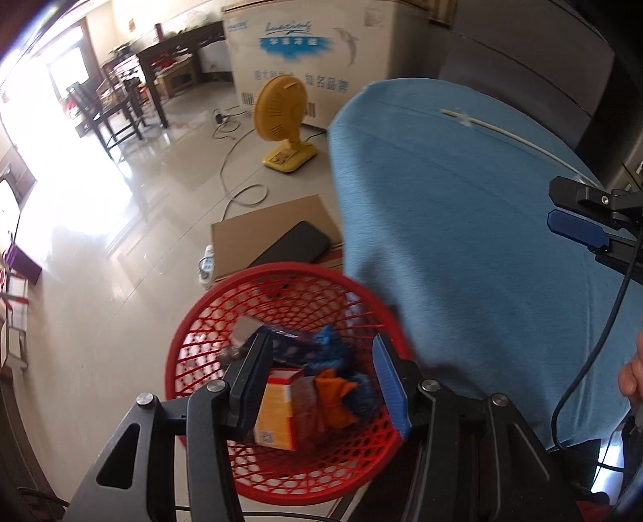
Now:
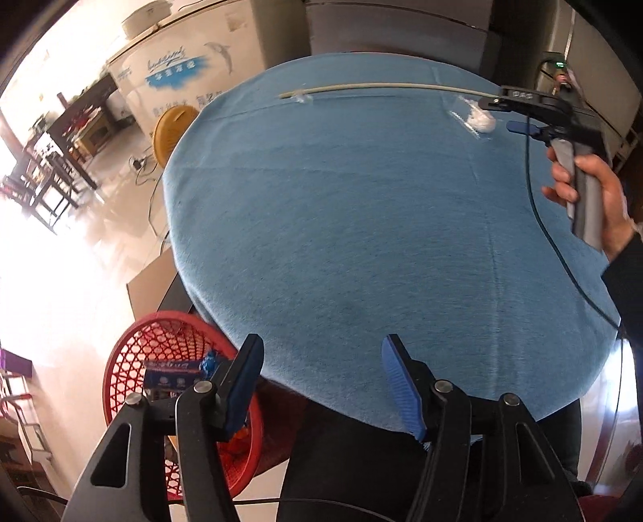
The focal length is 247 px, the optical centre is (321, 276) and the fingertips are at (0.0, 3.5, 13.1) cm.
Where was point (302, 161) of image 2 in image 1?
[483, 181]
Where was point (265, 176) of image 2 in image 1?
[456, 179]
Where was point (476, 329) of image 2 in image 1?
[574, 354]
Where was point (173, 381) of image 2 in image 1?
[282, 348]
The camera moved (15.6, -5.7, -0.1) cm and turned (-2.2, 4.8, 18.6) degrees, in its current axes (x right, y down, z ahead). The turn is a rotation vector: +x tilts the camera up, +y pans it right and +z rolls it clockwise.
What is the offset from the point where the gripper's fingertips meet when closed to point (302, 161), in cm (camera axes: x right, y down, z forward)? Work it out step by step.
Match in image 1: (483, 181)
Lens distortion: too large to triangulate
Depth ≈ 25.8 cm
Right of the camera ≈ -2.1 cm
Down from the camera ≈ -13.0 cm
From the fingertips = (right, down, depth) - fingertips = (-2.1, -13.0, 25.8) - (0.0, 3.5, 13.1) = (-2.1, -16.5, 12.7) cm
Between the fingers? no
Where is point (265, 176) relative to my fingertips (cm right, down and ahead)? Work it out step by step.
Match in image 1: (456, 179)
Lens distortion: too large to triangulate
Depth ≈ 25.2 cm
Right of the camera ≈ -6.2 cm
Down from the camera ≈ -11.1 cm
From the fingertips = (right, down, depth) - fingertips = (-6.2, -11.1, 25.2) - (0.0, 3.5, 13.1) = (-6.2, -14.6, 12.1) cm
Between the fingers? no
